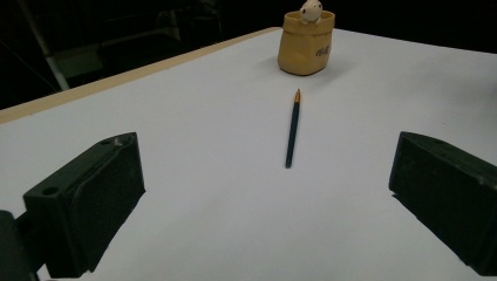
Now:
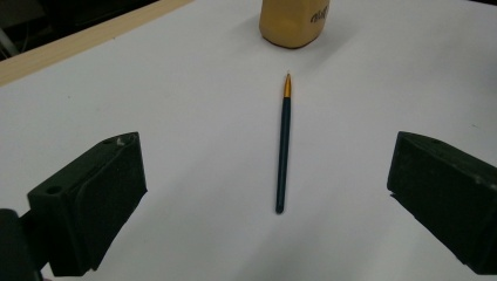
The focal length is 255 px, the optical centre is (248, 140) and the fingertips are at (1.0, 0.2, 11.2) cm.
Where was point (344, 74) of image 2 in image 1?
[343, 92]
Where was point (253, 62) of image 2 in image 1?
[272, 84]
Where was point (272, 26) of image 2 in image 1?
[287, 59]
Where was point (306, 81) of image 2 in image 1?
[313, 98]
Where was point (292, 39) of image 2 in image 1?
[302, 67]
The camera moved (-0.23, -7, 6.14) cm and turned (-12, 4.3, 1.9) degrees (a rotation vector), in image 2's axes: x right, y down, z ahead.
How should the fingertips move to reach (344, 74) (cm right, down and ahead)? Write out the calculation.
Match in image 1: (343, 92)
Lens distortion: small
Without the rotation = (343, 92) rotated by (12, -4.3, -1.9) degrees = (324, 33)
Parallax in y = 33 - 74 = -41 px
Pixels from centre = 33 - 140 = -107 px
Depth = (focal length · move down - pixels from centre · move ahead) / parallax = (255 · (-7) - (-107) · 6.14) / (-41) = (-1785 - (-656.98)) / (-41) = -1128.02 / (-41) = 27.5 cm
Right of the camera ≈ 10.3 cm
Down from the camera ≈ -7.3 cm
Offset = (right, down, depth) - fingertips = (10.3, -7.3, 27.5) - (1.0, 0.2, 11.2) = (9.3, -7.5, 16.3) cm
Between the fingers? no
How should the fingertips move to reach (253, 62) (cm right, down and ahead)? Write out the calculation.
Match in image 1: (272, 84)
Lens distortion: small
Without the rotation = (272, 84) rotated by (12, -4.3, -1.9) degrees = (251, 24)
Parallax in y = 24 - 62 = -38 px
Pixels from centre = 24 - 140 = -116 px
Depth = (focal length · move down - pixels from centre · move ahead) / parallax = (255 · (-7) - (-116) · 6.14) / (-38) = (-1785 - (-712.24)) / (-38) = -1072.76 / (-38) = 28.2 cm
Right of the camera = (x - centre x) · depth / focal length = (253 - 248) · 28.2 / 255 = 0.6 cm
Down from the camera = (y - centre y) · depth / focal length = (62 - 140) · 28.2 / 255 = -8.6 cm
Offset = (right, down, depth) - fingertips = (0.6, -8.6, 28.2) - (1.0, 0.2, 11.2) = (-0.4, -8.8, 17.0) cm
Between the fingers? no
